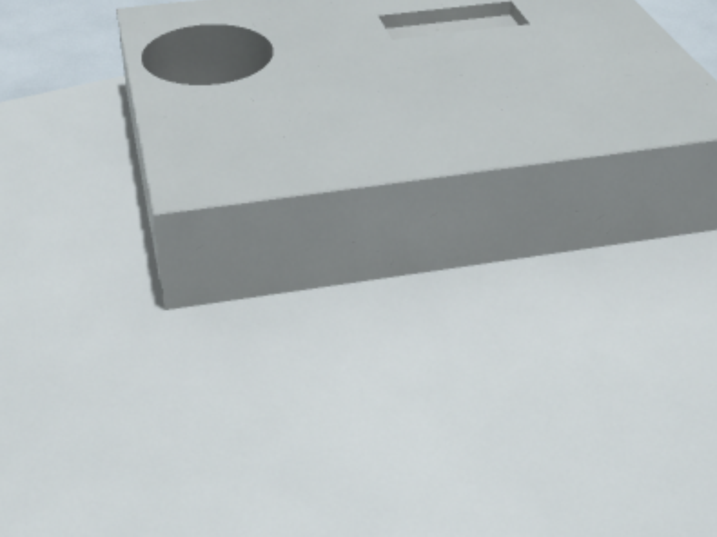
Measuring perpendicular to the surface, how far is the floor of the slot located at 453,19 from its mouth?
0.5 cm
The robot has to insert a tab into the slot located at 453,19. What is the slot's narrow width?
1.9 cm
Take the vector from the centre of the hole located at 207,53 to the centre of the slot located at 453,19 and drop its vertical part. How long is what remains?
8.6 cm
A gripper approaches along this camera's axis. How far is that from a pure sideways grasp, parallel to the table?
37 deg
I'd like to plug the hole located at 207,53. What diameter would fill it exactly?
4.4 cm
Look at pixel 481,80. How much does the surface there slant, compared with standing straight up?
90 deg
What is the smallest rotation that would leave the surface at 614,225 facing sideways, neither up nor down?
0 deg
